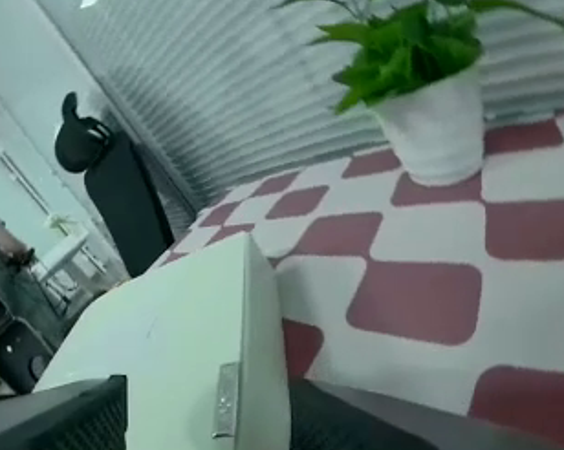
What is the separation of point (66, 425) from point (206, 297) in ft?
0.476

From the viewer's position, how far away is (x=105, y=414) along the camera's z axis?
63 mm

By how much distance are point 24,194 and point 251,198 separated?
3.460m

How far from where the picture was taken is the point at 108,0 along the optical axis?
423mm

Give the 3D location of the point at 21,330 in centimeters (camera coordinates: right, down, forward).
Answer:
(-103.0, 43.3, 74.7)

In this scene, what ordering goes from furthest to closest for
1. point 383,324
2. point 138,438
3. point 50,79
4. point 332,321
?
point 50,79 → point 332,321 → point 383,324 → point 138,438

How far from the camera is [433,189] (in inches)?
10.54

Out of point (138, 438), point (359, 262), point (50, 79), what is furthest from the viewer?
point (50, 79)

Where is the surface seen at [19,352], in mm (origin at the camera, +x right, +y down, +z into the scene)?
(-1033, 527, 722)

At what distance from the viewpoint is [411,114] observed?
8.81 inches

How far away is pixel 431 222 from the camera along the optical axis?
0.770 ft

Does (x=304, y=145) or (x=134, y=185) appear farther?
(x=134, y=185)

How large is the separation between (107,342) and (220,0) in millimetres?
499

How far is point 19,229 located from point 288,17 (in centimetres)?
357.7

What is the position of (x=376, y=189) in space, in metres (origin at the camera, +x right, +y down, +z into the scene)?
(0.106, -0.040, 0.319)

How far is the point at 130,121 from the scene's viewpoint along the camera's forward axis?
2.143ft

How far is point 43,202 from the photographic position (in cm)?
248.7

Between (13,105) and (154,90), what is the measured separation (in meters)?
1.214

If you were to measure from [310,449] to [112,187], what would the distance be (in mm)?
827

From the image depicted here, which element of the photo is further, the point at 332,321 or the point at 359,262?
the point at 359,262

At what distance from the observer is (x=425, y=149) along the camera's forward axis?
24.4 centimetres

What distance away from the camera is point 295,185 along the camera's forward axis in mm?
439

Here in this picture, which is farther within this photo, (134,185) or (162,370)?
(134,185)
